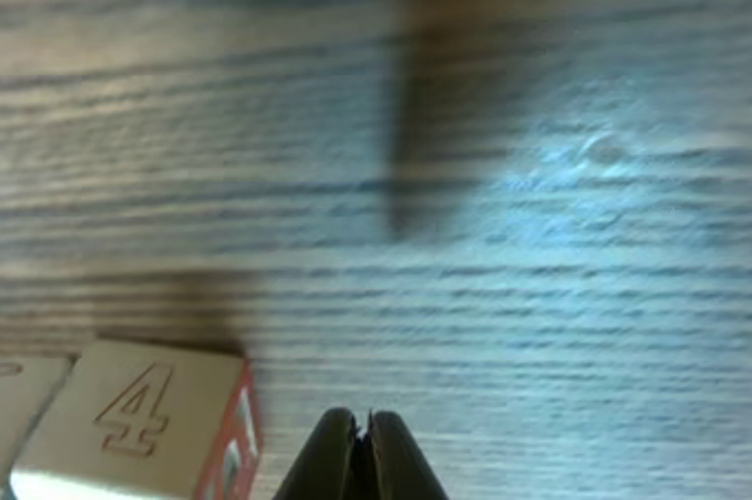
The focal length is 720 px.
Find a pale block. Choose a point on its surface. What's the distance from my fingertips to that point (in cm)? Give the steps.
Where the fingertips would meet: at (356, 450), depth: about 9.5 cm
Pale block: at (136, 465), depth: about 11.3 cm
Ahead = object depth - fingertip depth = 11.3 - 9.5 = 1.8 cm
Right of the fingertips: about -3.5 cm
Down from the fingertips: about 0.9 cm
Straight-line distance = sqrt(ahead^2 + right^2 + down^2) = sqrt(1.8^2 + (-3.5)^2 + 0.9^2) = 4.0 cm
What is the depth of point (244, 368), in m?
0.129
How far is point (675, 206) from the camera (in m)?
0.095
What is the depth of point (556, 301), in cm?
10.8
